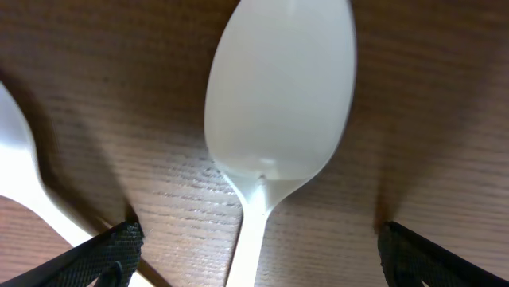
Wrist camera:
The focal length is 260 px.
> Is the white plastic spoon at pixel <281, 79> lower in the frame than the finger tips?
no
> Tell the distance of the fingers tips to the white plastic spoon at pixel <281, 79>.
about 59mm
